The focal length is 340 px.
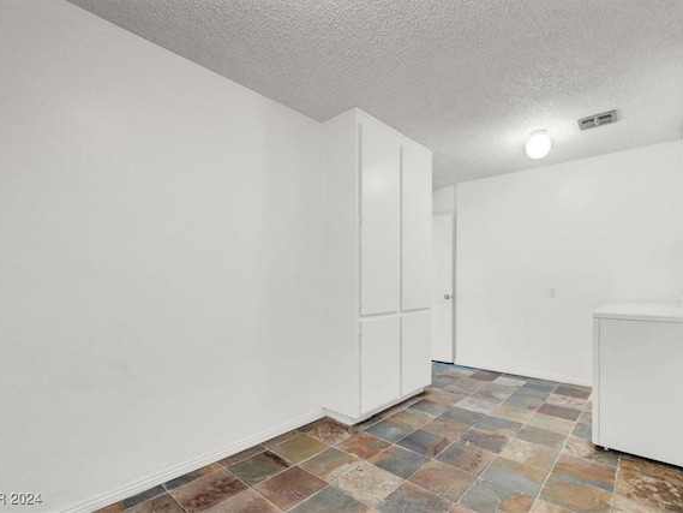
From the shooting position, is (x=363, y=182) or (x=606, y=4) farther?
(x=363, y=182)

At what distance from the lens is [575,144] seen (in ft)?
11.4

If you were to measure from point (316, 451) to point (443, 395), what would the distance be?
1692 millimetres

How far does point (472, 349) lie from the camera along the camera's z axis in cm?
472

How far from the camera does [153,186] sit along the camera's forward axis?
219 centimetres

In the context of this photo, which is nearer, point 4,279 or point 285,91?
point 4,279

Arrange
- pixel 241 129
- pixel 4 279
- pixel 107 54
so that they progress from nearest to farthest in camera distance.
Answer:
1. pixel 4 279
2. pixel 107 54
3. pixel 241 129

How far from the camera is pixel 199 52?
226 centimetres

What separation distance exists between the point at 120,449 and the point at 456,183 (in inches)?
185

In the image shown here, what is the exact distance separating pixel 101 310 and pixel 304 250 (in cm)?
151

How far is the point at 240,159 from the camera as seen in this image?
2.63 meters

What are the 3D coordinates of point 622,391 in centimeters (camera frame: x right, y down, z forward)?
(200, 96, 235)

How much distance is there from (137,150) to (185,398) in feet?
5.18

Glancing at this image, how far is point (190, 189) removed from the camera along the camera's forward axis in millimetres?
2355

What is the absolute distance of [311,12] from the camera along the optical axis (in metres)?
1.86

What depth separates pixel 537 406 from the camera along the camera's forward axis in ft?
10.7

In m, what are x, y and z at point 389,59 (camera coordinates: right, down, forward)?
(0.32, -1.29, 2.24)

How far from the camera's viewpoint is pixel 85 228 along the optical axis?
6.36 ft

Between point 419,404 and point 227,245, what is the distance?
2.41m

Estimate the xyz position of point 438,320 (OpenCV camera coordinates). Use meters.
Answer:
(1.46, 0.95, 5.05)

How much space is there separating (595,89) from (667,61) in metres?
0.41

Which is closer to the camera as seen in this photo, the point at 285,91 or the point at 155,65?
the point at 155,65

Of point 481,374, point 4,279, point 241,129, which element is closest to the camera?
point 4,279
